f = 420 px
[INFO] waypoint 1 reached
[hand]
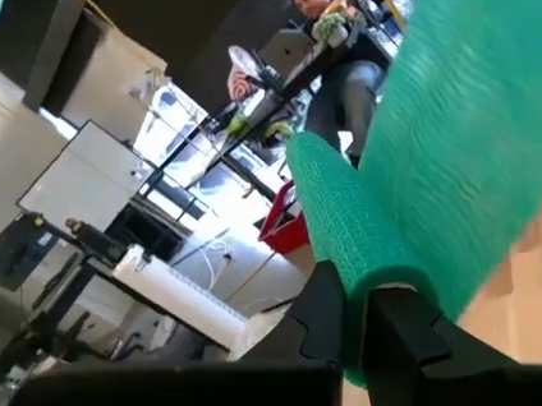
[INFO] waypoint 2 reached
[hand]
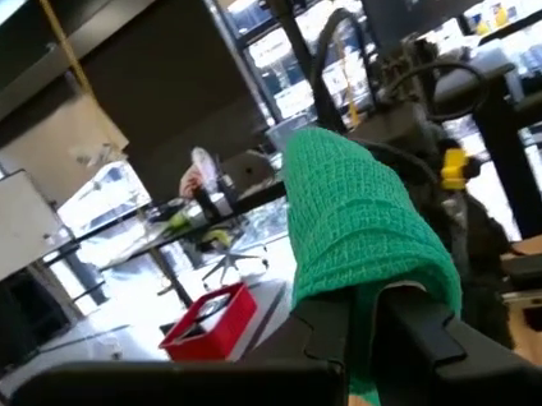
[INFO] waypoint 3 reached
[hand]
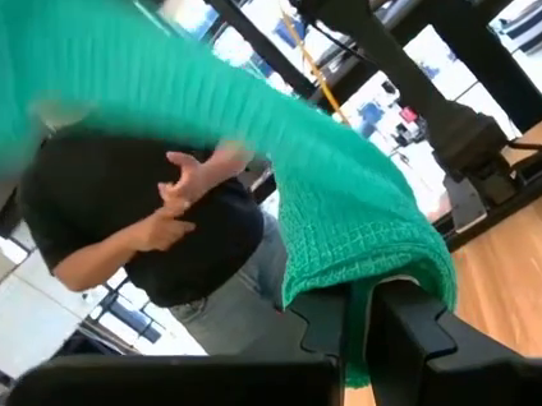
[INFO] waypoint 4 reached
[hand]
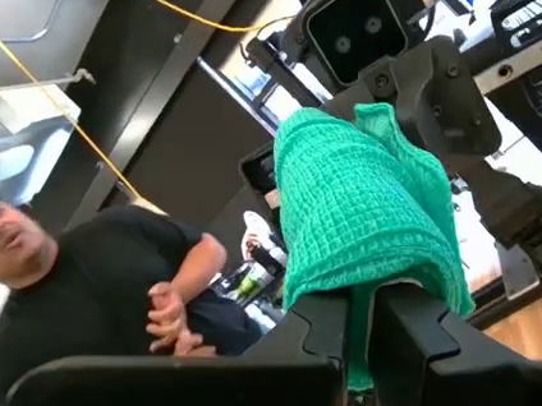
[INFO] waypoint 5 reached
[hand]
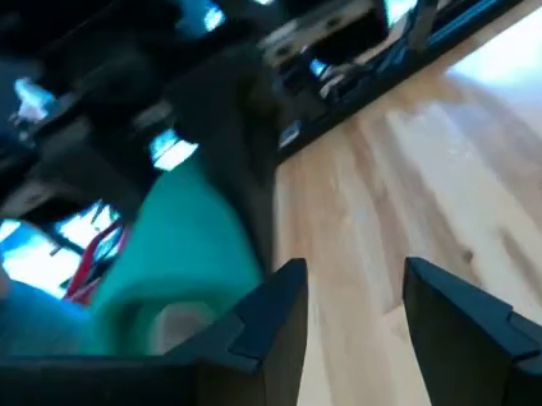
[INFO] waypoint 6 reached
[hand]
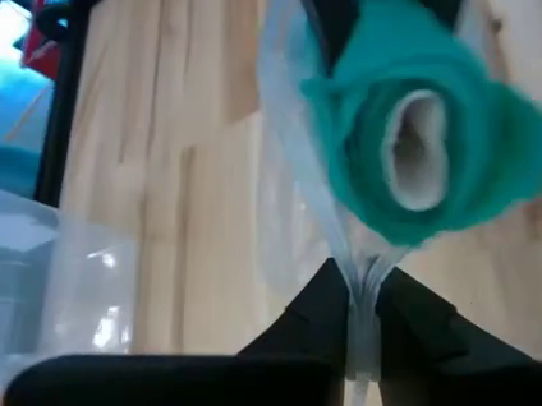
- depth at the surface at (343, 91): 0.1 metres
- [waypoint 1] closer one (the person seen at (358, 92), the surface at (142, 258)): the surface at (142, 258)
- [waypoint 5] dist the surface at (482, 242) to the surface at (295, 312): 0.3 metres
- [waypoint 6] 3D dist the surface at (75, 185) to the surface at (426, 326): 0.5 metres
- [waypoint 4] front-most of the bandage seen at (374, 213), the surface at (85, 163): the bandage seen at (374, 213)
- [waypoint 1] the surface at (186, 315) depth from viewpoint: 1.6 metres
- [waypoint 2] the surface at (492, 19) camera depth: 2.7 metres
